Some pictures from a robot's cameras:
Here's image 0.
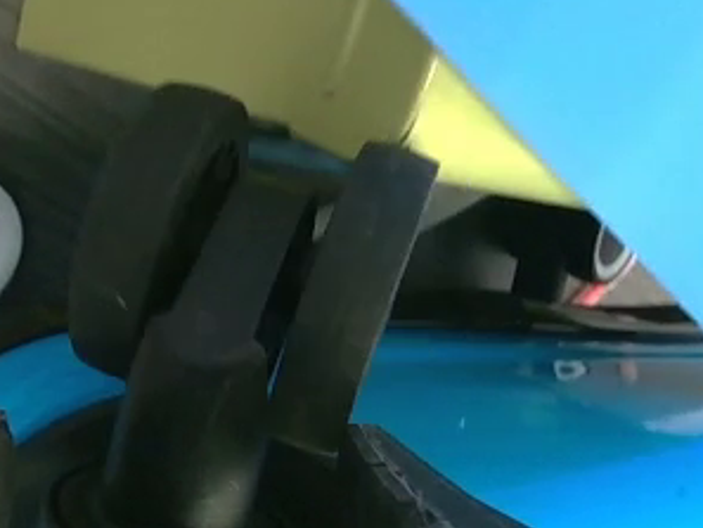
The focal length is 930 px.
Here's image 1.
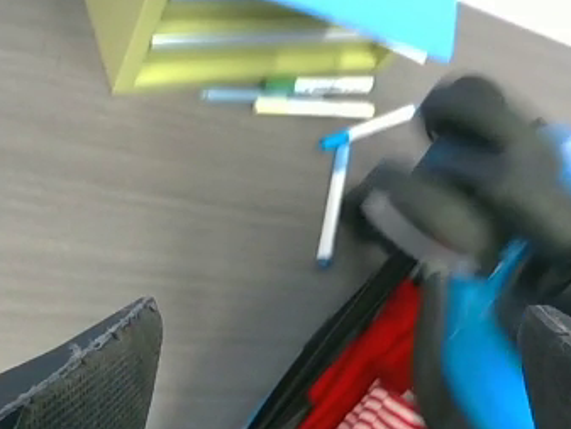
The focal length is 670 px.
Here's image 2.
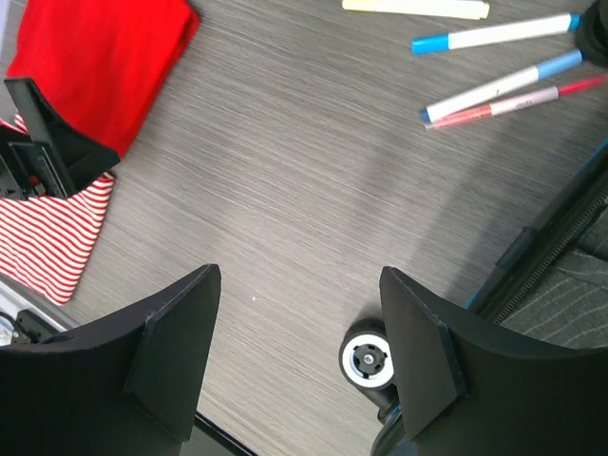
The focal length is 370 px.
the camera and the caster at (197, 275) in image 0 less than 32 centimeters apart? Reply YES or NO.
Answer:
YES.
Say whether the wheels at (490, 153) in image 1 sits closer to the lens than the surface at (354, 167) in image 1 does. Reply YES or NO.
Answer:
YES.
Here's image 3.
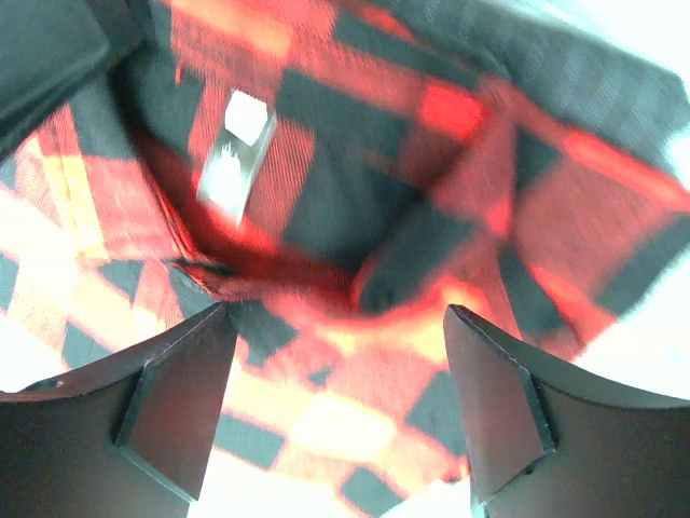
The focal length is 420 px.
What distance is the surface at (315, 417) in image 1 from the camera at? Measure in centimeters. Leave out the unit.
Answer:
44.4
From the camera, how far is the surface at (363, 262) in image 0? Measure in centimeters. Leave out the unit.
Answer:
14.7
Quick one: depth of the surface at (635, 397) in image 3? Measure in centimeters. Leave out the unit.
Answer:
6.6
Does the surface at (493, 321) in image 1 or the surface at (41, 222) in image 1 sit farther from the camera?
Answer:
surface at (41, 222) in image 1
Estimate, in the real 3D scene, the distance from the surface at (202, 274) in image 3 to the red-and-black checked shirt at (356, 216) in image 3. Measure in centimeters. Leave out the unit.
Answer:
5.7
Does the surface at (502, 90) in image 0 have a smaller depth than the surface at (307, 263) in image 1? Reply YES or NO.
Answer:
YES.
